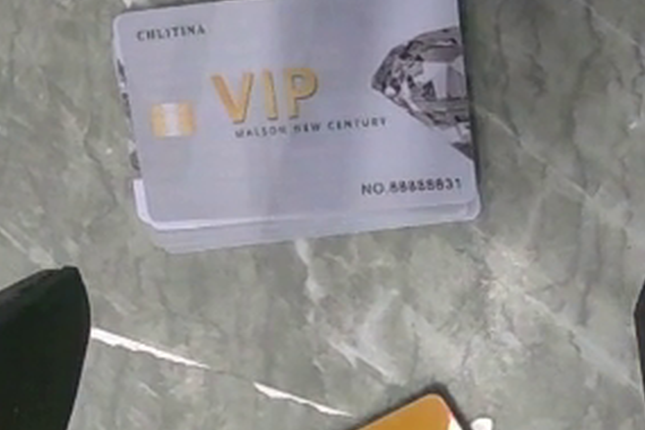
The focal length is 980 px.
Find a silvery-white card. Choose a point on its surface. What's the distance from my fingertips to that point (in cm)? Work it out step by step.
Where the fingertips would meet: at (358, 297), depth ≈ 14.9 cm
Silvery-white card: at (297, 91), depth ≈ 23.8 cm
Ahead = object depth - fingertip depth = 23.8 - 14.9 = 8.9 cm
Right of the fingertips ≈ -1.8 cm
Down from the fingertips ≈ -3.9 cm
Straight-line distance = √(ahead² + right² + down²) = √(8.9² + (-1.8)² + (-3.9)²) = 9.9 cm
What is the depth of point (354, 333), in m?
0.254
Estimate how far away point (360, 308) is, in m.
0.252
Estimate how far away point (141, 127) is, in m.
0.249
